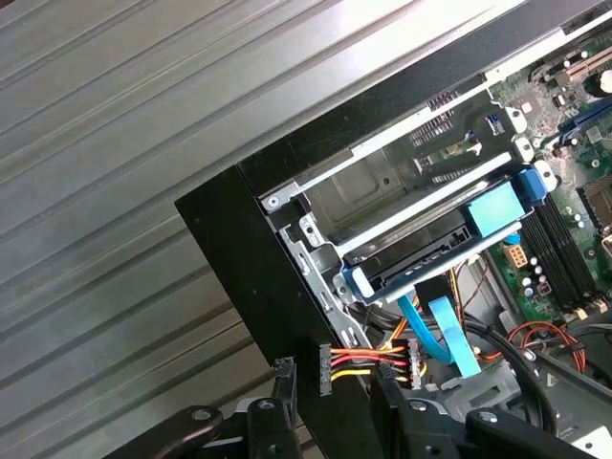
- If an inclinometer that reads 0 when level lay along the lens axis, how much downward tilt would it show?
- about 87 deg
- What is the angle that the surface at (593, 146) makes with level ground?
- about 1 deg
